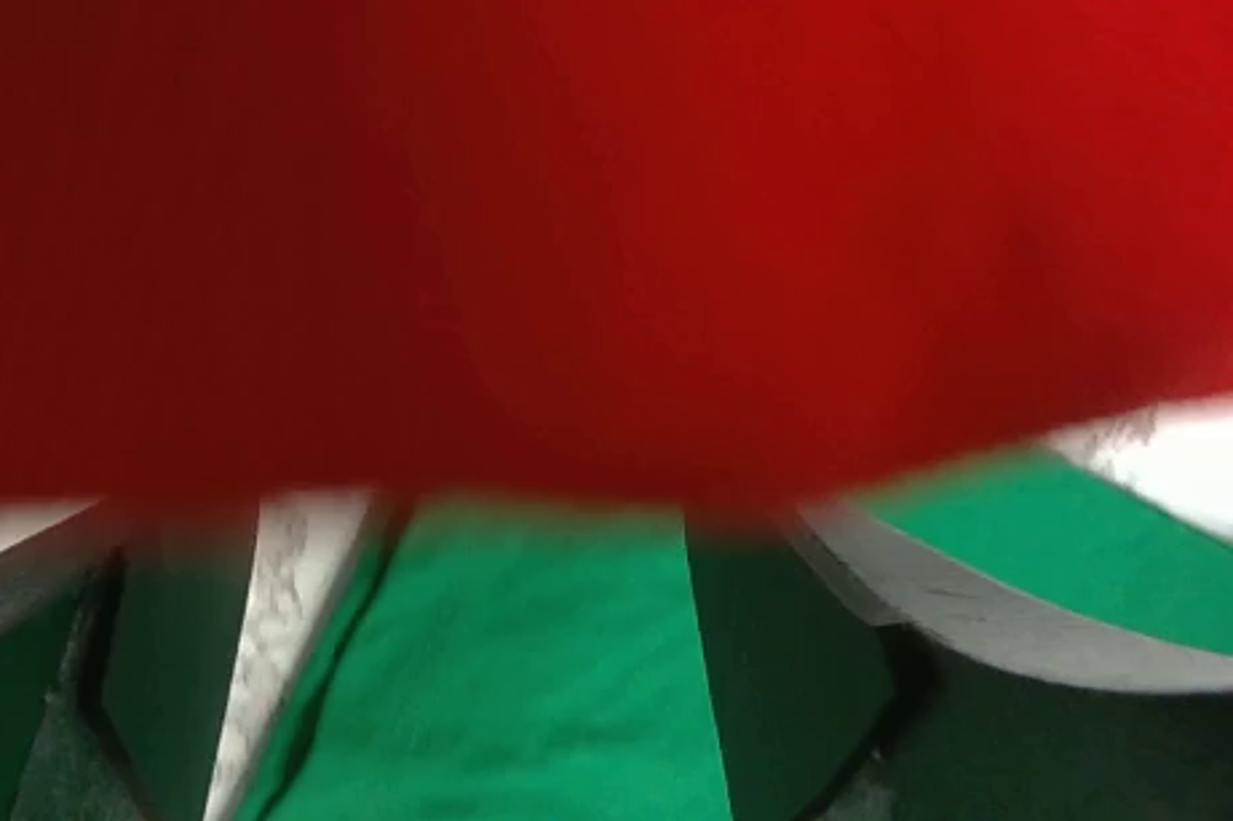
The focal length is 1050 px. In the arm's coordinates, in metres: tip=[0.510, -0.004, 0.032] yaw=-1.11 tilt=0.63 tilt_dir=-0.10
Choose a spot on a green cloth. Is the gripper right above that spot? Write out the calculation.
Green cloth: pixel (496, 776)
Spot straight below the gripper: (427, 399)
Gap right in the picture ≈ 0.013 m
Gap up in the picture ≈ -0.084 m
Picture right, in the arm's axes = (cos(yaw), sin(yaw)) = (cos(-1.11), sin(-1.11)) = (0.445, -0.896)
Picture up, in the arm's axes = (-sin(yaw), cos(yaw)) = (0.896, 0.445)
Move = gap right * picture right + gap up * picture up = 0.013 * (0.445, -0.896) + (-0.084) * (0.896, 0.445) = (-0.069, -0.049) m
New position = tip + move = (0.510, -0.004) + (-0.069, -0.049) = (0.441, -0.053) m
Distance to move = sqrt((-0.069)^2 + (-0.049)^2) = 0.085 m
Lined up (within 0.02 m)? 0.085 >= 0.02, so no
